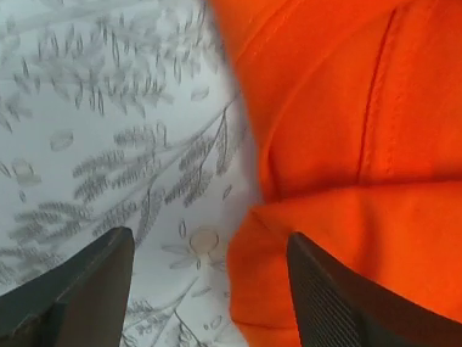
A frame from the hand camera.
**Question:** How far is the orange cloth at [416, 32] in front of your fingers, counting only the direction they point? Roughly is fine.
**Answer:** 5 cm

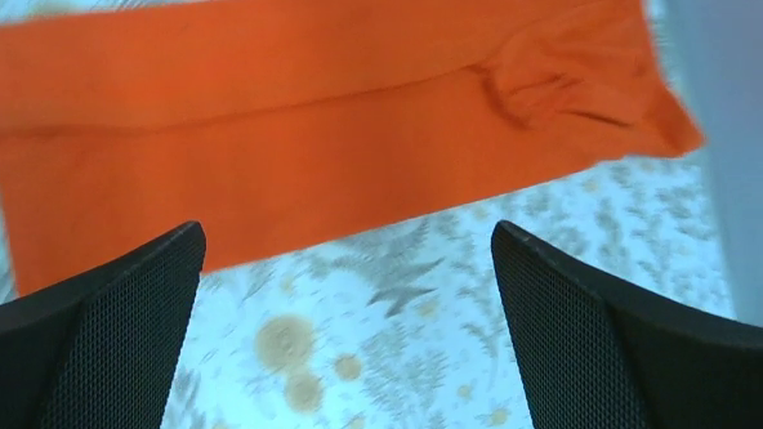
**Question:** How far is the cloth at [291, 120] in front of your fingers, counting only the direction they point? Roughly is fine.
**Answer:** 21 cm

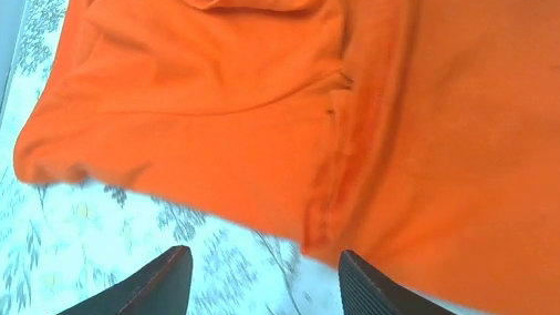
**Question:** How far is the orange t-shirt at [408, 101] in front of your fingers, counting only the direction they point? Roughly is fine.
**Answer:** 8 cm

